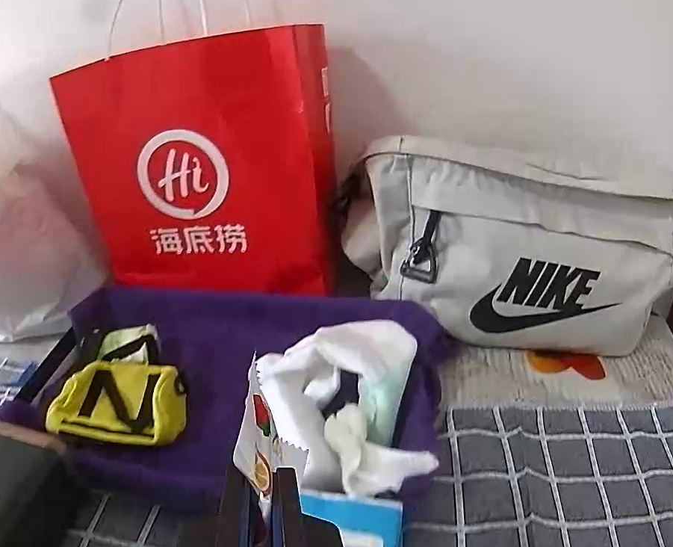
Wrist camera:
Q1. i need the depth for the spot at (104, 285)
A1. Looks like 18.4 inches.

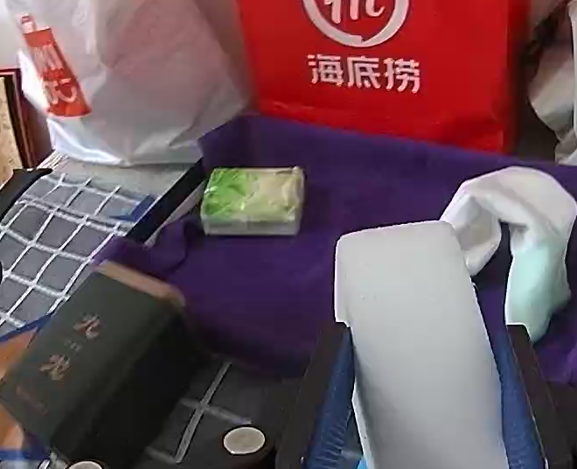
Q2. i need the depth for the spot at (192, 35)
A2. Looks like 18.1 inches.

